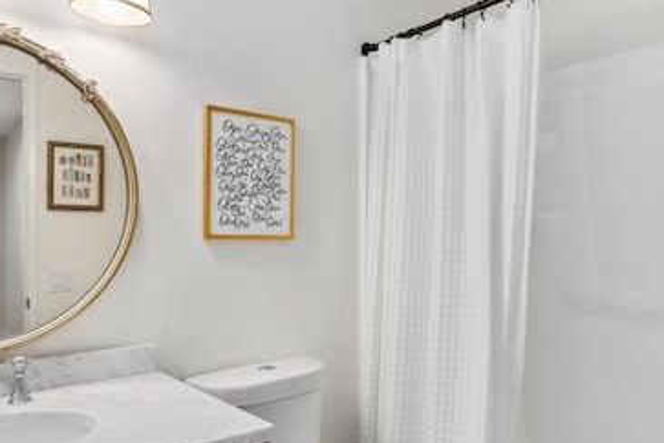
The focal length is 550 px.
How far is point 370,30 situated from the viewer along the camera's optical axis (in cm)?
214

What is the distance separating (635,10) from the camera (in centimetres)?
210

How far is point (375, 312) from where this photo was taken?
6.48 ft

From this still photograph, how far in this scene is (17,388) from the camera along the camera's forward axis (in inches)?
48.9

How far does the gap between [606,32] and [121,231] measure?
6.22ft

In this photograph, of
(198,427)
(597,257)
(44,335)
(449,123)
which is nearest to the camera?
(198,427)

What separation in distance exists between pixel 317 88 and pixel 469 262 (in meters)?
0.81

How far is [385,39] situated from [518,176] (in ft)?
2.94

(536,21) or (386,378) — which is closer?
(536,21)

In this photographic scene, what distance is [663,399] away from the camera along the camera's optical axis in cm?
192

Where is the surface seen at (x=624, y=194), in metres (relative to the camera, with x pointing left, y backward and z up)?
(-1.05, -2.05, 0.09)

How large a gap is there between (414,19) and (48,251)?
1653mm

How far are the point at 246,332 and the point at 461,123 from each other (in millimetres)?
956

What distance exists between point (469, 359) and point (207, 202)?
92 centimetres

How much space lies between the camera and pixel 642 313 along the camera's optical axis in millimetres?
1984

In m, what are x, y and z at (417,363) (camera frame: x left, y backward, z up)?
(-0.28, -1.85, -0.48)

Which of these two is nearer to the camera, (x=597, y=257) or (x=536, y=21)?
(x=536, y=21)

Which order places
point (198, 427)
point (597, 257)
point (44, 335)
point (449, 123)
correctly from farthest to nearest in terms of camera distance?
point (597, 257) → point (449, 123) → point (44, 335) → point (198, 427)

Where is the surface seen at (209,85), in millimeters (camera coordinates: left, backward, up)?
(379, -1695, 416)

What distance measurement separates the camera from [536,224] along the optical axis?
87.9 inches

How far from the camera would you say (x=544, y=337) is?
2203 mm

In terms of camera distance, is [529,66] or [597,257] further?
[597,257]

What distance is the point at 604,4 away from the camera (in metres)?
2.19
